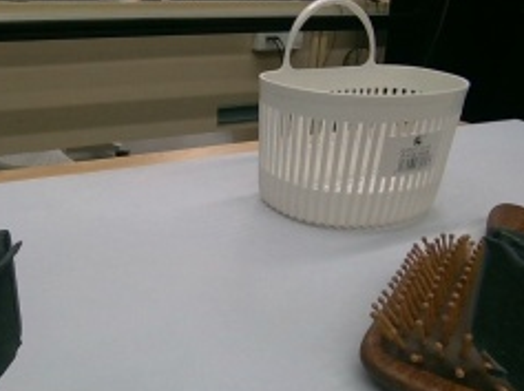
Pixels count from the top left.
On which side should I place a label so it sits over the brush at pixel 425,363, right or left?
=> right
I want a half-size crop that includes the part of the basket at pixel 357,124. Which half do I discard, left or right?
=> left
